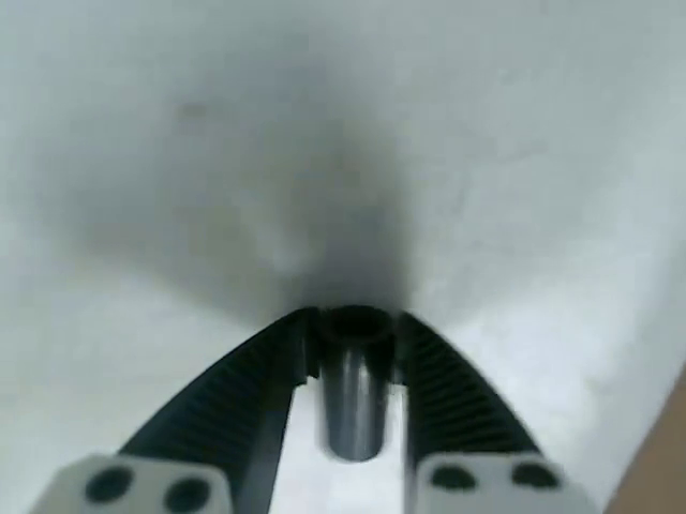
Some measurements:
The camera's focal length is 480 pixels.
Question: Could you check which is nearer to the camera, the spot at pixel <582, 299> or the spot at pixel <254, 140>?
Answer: The spot at pixel <254, 140>.

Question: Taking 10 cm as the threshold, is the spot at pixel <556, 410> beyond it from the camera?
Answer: Yes.

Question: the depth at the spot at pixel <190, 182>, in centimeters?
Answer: Around 12.3 cm.

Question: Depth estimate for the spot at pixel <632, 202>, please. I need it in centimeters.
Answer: Around 13.5 cm.

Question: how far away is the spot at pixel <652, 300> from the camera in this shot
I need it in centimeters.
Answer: Around 14.9 cm.

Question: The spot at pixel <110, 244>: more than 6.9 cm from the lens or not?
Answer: Yes.

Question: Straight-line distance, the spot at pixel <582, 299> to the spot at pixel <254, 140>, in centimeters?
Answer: Around 10.8 cm.

